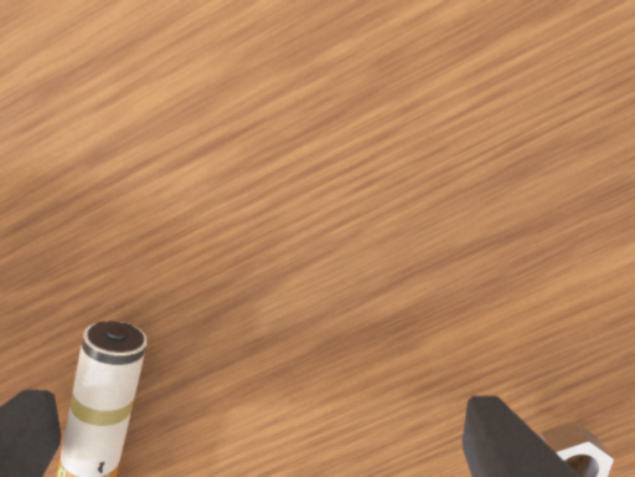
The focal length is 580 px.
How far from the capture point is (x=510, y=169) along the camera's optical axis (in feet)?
0.431

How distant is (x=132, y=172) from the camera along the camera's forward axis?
0.426ft

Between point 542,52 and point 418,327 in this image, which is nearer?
point 542,52

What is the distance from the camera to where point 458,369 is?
0.490ft

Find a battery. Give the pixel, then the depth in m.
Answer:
[102,399], 0.134 m

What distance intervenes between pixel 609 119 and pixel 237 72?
0.082 metres

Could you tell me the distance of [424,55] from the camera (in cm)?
12.3

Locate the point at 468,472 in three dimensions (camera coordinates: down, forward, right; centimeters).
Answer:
(6.5, 16.1, 4.2)

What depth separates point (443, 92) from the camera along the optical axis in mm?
125

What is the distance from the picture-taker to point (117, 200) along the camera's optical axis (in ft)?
0.434

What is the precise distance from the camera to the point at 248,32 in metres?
0.120

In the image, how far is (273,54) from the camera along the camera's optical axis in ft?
0.400

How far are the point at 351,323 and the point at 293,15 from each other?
0.238 feet

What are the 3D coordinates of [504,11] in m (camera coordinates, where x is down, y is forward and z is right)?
(-0.047, 0.120, 0.039)

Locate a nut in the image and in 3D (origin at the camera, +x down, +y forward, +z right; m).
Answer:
(579, 444), at (0.052, 0.148, 0.067)

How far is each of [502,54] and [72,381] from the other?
0.129 m

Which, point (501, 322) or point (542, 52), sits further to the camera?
point (501, 322)

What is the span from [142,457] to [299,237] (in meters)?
0.076
